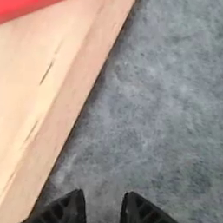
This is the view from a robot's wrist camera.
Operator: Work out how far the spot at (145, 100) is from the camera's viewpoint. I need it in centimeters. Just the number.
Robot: 15
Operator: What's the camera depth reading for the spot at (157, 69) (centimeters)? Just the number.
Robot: 15
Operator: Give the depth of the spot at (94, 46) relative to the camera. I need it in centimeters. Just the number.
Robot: 14
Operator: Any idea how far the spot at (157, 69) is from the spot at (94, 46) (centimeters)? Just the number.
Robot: 3
